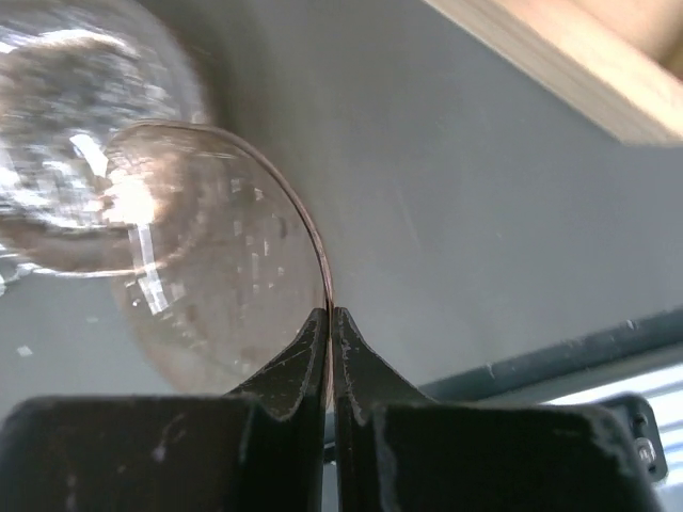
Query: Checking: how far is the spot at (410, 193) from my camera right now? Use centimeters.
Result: About 24.5 cm.
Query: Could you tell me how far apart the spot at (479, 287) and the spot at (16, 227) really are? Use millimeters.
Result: About 270 mm.
